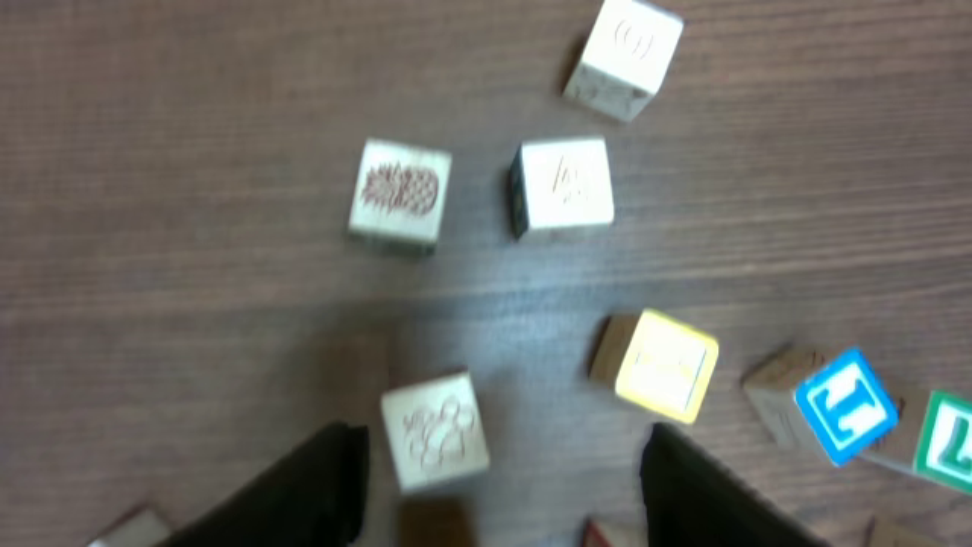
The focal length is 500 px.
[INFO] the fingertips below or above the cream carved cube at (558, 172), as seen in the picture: below
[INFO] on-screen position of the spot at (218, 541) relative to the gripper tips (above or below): below
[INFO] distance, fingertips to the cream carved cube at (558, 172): 4 in
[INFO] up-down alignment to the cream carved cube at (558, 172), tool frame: up 1 in
